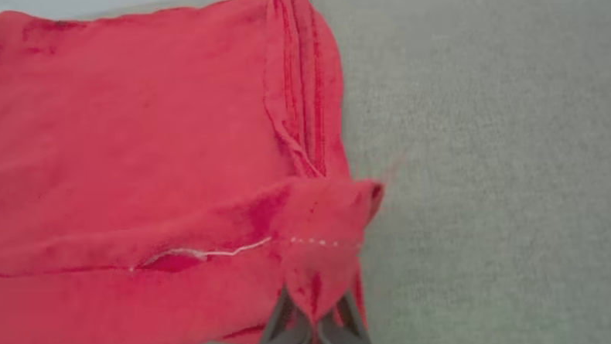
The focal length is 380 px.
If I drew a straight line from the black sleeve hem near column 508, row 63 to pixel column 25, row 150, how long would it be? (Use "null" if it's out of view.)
null
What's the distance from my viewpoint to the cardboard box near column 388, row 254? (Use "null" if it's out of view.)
null
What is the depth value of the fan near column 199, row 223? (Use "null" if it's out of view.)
null
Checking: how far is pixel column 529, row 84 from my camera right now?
Approx. 22.6 centimetres
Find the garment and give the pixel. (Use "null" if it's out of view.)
column 44, row 190
